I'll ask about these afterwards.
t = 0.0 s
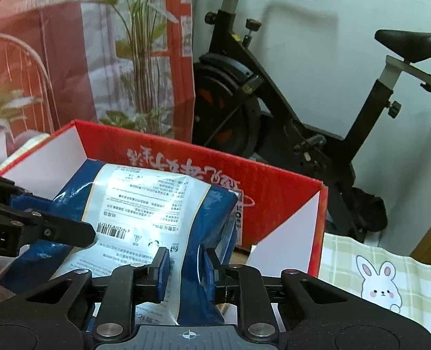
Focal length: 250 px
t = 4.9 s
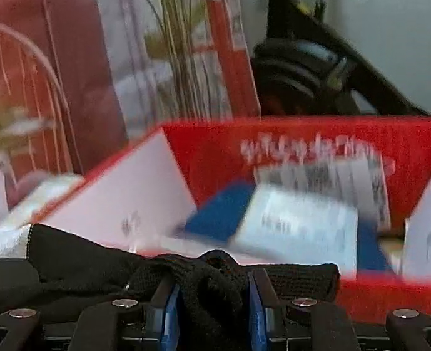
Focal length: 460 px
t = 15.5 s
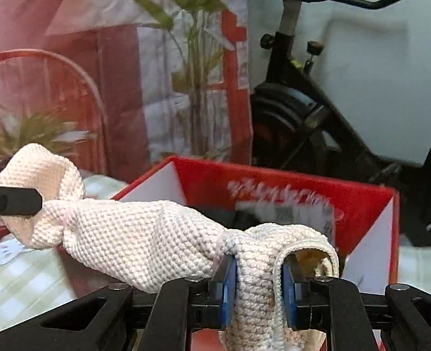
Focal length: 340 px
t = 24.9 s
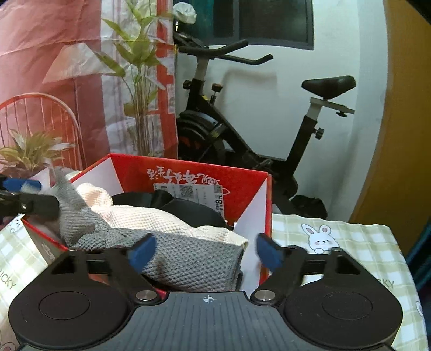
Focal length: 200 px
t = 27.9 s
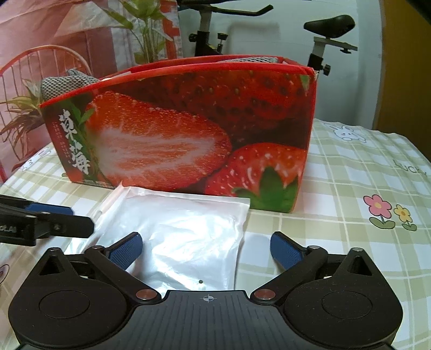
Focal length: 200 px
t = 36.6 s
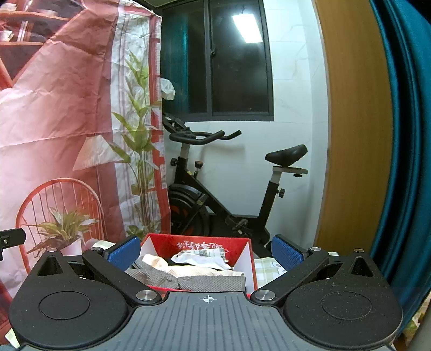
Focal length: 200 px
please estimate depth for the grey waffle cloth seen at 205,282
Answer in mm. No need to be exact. 401
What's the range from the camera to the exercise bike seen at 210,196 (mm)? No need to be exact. 1275
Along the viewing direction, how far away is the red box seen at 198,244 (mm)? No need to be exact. 580
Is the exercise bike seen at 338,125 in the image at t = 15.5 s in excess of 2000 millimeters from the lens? Nope.
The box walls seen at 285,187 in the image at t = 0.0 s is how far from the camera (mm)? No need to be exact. 231
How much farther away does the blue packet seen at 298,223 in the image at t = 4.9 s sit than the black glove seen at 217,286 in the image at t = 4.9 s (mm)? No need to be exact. 238
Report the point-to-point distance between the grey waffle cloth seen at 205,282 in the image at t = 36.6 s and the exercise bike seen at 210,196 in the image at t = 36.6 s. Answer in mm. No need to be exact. 887
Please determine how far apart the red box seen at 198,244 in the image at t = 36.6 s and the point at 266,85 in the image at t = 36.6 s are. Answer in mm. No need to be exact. 1294
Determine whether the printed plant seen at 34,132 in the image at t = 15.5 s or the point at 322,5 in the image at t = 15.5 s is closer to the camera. printed plant seen at 34,132 in the image at t = 15.5 s
